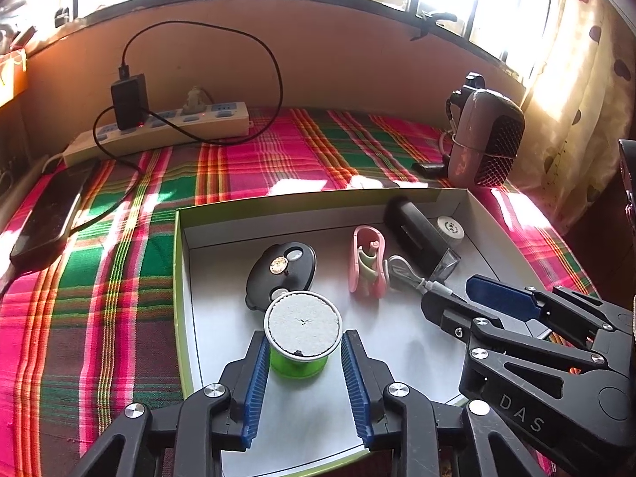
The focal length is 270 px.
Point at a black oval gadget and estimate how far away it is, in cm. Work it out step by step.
Position in the image: (286, 267)
Edge pixels: (246, 289), (314, 254)
Size in the image = sqrt((314 - 246)**2 + (289 - 254)**2) = 76 px
Actual size ~ 4.3 cm
Depth = focal length * actual size / size in the image = 270 * 4.3 / 76 = 15.3 cm
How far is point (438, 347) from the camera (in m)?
0.148
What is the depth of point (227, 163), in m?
0.248
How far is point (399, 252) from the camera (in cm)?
19.2
